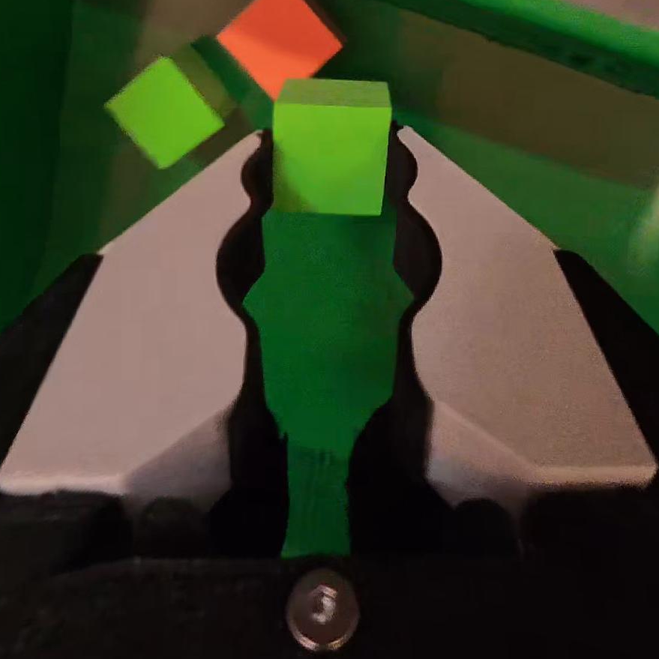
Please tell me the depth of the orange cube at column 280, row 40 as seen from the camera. Roughly 16 cm.
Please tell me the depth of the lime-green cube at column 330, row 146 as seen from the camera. Roughly 12 cm.
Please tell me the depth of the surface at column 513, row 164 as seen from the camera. Roughly 20 cm.
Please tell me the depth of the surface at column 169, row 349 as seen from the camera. Roughly 8 cm.
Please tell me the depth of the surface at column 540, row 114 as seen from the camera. Roughly 19 cm.
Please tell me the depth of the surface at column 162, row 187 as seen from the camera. Roughly 21 cm.
